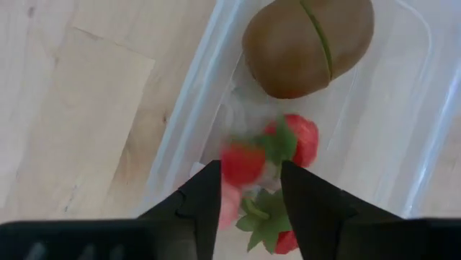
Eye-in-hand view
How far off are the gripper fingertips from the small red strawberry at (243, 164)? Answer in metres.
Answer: 0.011 metres
